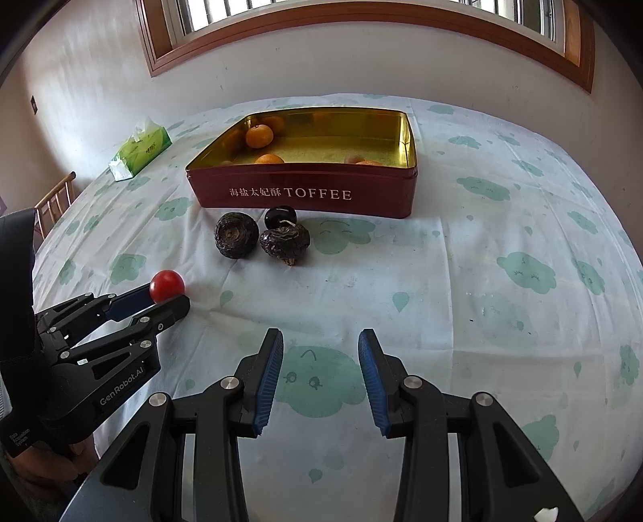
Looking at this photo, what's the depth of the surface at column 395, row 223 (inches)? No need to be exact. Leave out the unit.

8

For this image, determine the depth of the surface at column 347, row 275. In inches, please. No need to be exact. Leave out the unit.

7

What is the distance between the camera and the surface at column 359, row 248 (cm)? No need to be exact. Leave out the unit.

19

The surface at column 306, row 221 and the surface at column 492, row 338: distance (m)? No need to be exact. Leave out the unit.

0.18

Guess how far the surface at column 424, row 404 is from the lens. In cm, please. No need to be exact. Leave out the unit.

6

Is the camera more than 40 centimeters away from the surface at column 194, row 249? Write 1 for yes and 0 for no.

0

